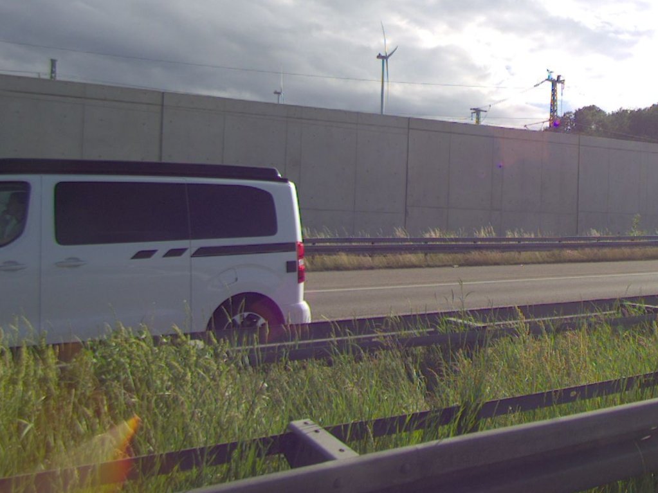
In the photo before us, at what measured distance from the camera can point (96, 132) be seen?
23.1 metres

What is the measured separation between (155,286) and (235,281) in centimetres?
71

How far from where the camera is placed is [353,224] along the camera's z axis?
6.79m

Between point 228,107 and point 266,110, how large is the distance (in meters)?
1.46

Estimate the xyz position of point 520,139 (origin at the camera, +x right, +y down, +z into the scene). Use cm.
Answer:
(926, -496, 2961)

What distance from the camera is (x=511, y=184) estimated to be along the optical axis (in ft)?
96.8

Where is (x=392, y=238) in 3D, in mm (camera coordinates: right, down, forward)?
(717, -88, 7080)

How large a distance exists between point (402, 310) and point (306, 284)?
1216mm

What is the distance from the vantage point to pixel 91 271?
6.01 metres

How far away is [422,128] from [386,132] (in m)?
1.80

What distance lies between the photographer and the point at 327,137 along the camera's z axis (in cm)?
2611

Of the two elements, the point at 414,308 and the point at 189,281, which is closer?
the point at 189,281

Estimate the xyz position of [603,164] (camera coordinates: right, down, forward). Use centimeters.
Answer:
(1454, -412, 3168)

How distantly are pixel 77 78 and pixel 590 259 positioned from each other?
1860 centimetres

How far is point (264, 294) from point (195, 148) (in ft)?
61.0

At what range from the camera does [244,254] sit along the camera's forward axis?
6470 mm

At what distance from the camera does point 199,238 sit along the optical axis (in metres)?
6.42

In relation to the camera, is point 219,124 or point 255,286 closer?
point 255,286

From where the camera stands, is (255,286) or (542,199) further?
(542,199)

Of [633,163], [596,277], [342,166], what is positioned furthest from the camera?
[633,163]

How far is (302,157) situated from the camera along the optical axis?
25743mm

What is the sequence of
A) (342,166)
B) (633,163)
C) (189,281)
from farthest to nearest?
(633,163)
(342,166)
(189,281)

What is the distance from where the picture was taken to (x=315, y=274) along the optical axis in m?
6.76
